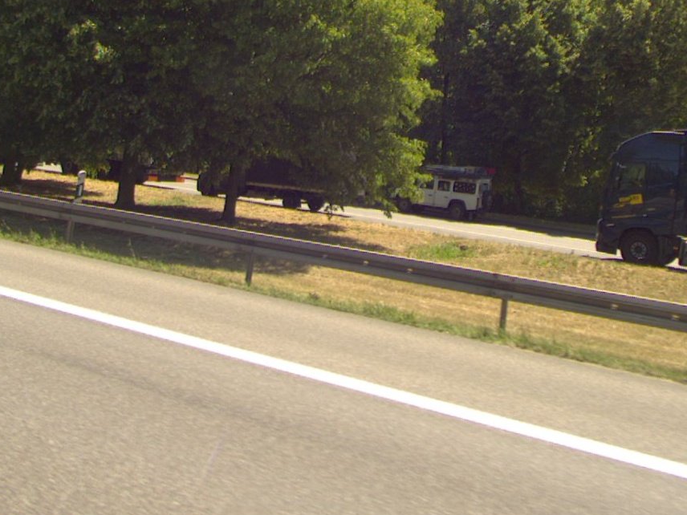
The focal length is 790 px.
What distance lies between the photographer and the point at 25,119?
20.4 m

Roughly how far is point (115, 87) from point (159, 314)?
11763 millimetres

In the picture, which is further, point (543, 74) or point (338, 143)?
point (543, 74)

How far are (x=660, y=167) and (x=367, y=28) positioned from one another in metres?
9.65

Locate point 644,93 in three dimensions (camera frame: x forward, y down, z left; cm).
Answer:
(3600, -721, -1365)

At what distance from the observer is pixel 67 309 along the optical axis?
8.42 meters

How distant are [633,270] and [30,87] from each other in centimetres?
1575

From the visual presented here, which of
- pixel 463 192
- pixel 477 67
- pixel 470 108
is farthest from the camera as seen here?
pixel 470 108

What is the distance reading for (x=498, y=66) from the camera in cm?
3871

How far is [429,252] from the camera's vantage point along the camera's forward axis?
22.4 metres

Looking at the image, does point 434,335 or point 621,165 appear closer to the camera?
point 434,335

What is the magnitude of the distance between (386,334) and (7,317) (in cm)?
416

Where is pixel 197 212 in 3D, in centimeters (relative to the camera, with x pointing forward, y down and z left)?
(2666, -149, 495)

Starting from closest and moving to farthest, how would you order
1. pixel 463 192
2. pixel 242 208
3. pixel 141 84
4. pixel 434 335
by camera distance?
pixel 434 335, pixel 141 84, pixel 242 208, pixel 463 192

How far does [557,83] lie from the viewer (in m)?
42.8

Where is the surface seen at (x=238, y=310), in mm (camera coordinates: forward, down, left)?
(9496, 609, 1260)

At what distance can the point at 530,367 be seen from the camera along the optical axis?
8376mm

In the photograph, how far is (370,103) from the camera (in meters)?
21.0

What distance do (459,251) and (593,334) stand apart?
29.1ft

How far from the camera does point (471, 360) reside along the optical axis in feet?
27.2

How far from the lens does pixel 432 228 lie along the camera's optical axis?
30.1 meters

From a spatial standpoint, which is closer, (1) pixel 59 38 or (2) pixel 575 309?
(2) pixel 575 309

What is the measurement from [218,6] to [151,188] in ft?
45.0
